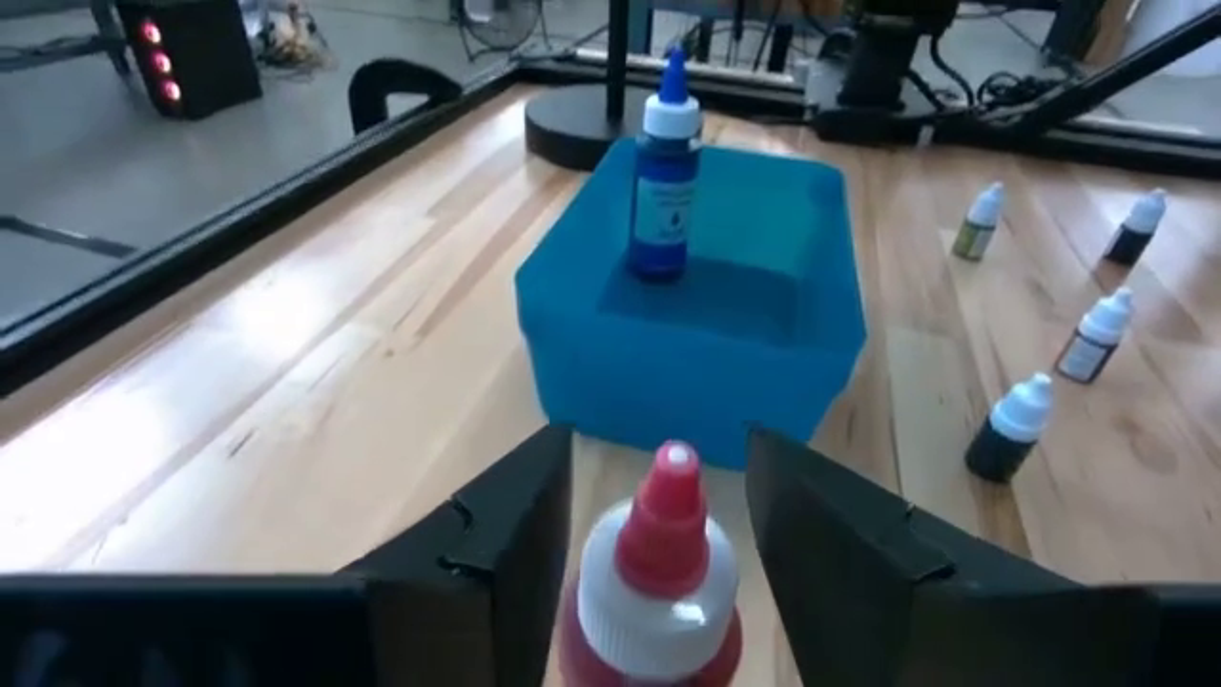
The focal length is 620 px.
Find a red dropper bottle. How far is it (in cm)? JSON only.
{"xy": [657, 584], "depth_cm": 9.7}
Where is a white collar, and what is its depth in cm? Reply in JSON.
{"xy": [645, 621], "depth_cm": 9.8}
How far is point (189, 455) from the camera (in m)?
0.23
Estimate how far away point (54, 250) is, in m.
1.96
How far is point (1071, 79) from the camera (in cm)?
55.9
